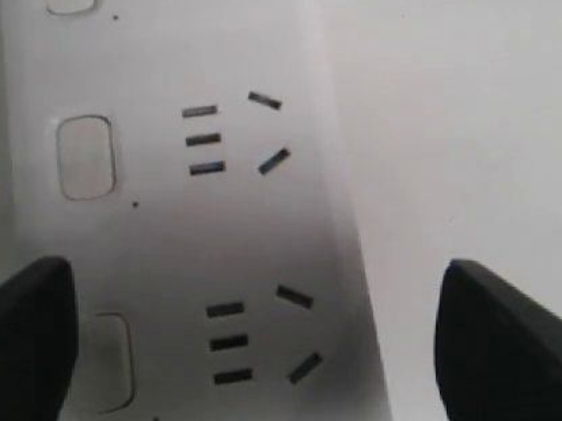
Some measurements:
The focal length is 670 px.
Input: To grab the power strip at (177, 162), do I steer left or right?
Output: Left, no doubt.
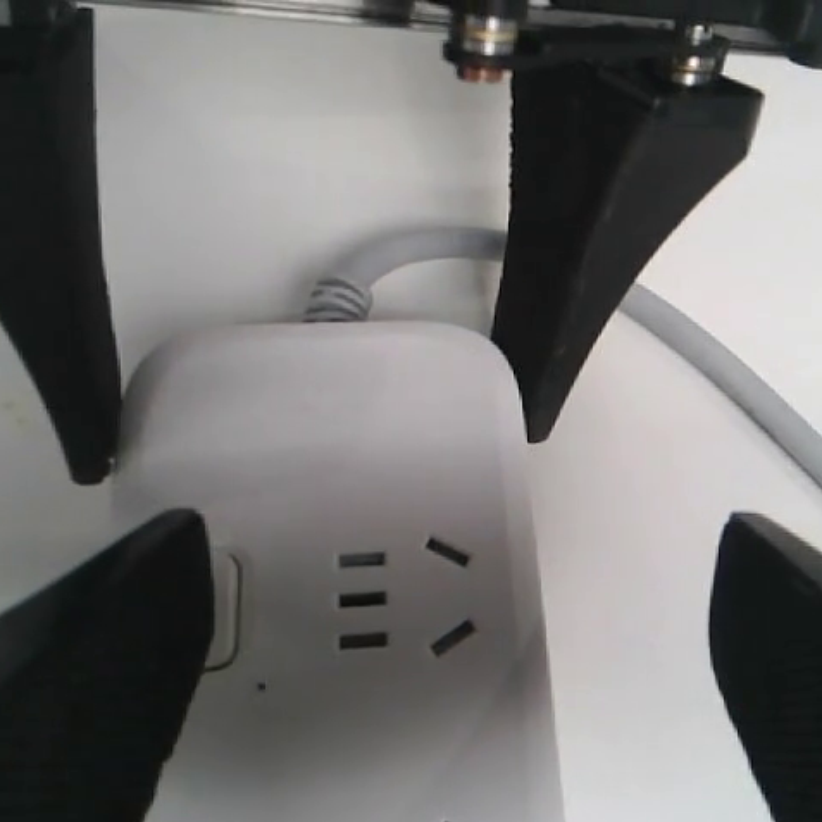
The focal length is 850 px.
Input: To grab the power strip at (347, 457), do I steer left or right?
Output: Left, no doubt.
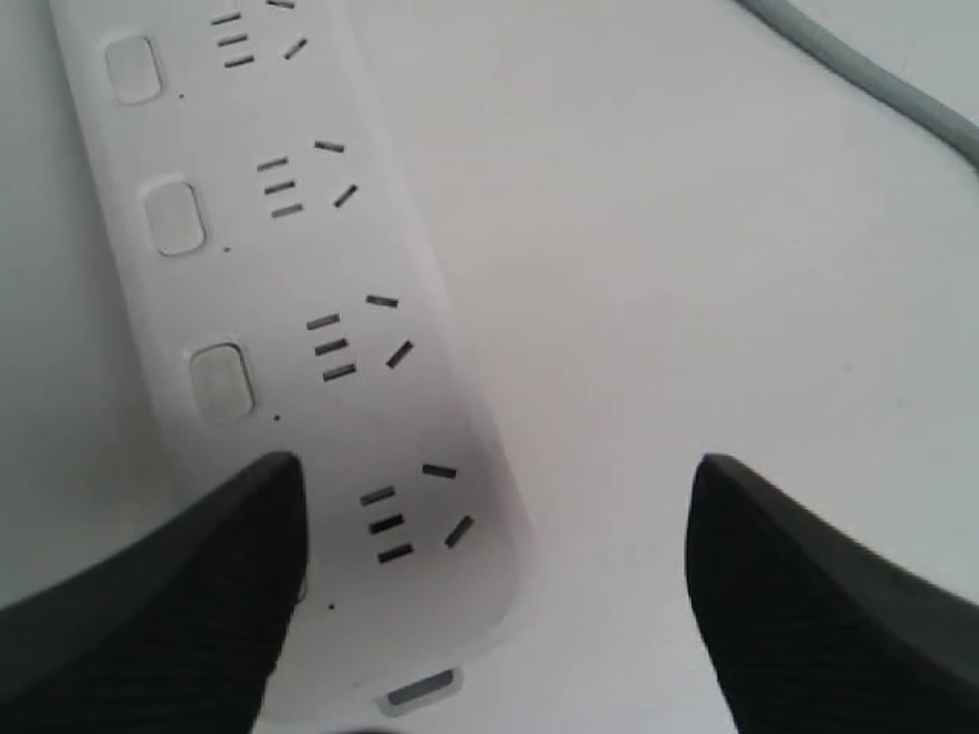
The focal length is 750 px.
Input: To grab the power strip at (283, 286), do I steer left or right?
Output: Left, no doubt.
